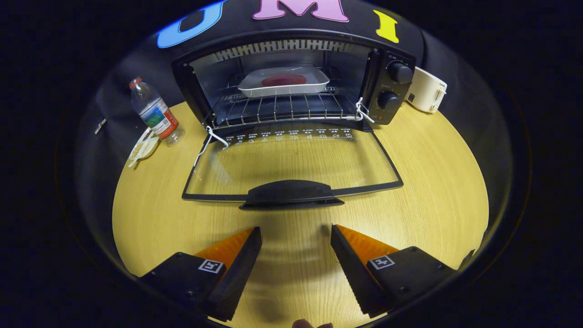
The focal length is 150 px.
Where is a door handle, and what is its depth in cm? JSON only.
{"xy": [291, 194], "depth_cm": 14.3}
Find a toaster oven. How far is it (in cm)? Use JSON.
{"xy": [291, 82], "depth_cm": 20.8}
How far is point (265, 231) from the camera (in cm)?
16.1
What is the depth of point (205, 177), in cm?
20.1
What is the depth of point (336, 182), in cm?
19.1
